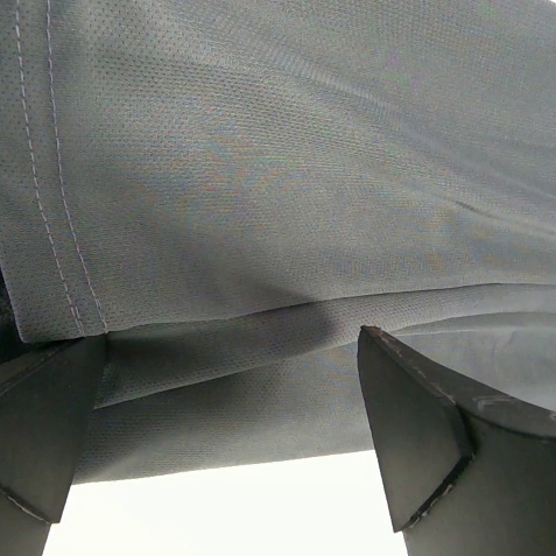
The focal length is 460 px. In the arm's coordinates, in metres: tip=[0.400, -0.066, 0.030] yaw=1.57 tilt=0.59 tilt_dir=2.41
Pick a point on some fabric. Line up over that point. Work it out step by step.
Fabric: pixel (223, 185)
Going straight down, the gripper lands at: (229, 329)
Error right in the picture ≈ -0.002 m
Error up in the picture ≈ 0.048 m
Picture right, in the arm's axes = (cos(yaw), sin(yaw)) = (cos(1.57), sin(1.57)) = (0.001, 1.000)
Picture up, in the arm's axes = (-sin(yaw), cos(yaw)) = (-1.000, 0.001)
Move = error right × picture right + error up × picture up = -0.002 × (0.001, 1.000) + 0.048 × (-1.000, 0.001) = (-0.048, -0.002) m
Goal = tip + move = (0.400, -0.066) + (-0.048, -0.002) = (0.352, -0.068) m
Distance to move = √((-0.048)² + (-0.002)²) = 0.048 m
Lined up before moving (within 0.02 m)? 0.048 ≥ 0.02, so no
